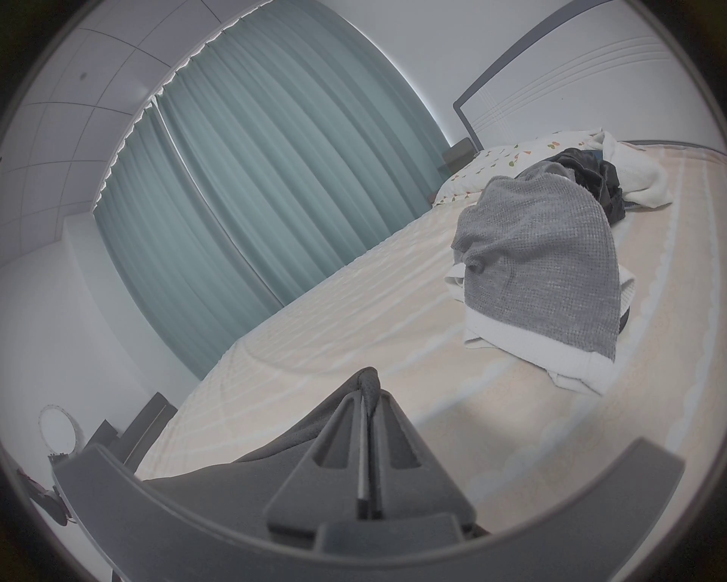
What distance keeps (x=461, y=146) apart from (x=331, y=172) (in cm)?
89.6

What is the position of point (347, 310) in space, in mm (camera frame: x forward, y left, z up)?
(478, 36, -48)

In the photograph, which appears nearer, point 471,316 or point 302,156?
point 471,316

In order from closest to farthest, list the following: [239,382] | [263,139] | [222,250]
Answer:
[239,382] < [263,139] < [222,250]

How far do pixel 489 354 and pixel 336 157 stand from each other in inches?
58.63

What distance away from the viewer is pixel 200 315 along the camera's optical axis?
149.7 centimetres

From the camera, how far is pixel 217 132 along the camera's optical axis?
3.299ft

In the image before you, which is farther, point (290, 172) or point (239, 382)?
point (290, 172)

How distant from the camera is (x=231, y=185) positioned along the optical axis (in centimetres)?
115.5

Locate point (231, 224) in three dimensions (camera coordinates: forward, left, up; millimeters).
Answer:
(1246, 967, 487)

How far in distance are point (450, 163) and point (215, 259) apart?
1925 millimetres

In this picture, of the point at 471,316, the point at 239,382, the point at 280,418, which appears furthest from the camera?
the point at 239,382

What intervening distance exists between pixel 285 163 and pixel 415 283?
1.35 meters

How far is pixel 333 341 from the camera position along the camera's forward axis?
0.39 m

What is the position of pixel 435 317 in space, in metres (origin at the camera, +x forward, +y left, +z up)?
(0.262, -0.100, -0.037)

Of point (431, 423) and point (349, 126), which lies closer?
point (431, 423)

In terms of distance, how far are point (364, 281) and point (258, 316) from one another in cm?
128.6

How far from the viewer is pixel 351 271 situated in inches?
32.22

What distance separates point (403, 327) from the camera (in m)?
0.29

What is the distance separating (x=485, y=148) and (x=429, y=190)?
551 millimetres

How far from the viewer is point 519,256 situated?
0.15 m

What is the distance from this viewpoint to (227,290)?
1.42m

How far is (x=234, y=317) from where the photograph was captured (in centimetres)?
151.5
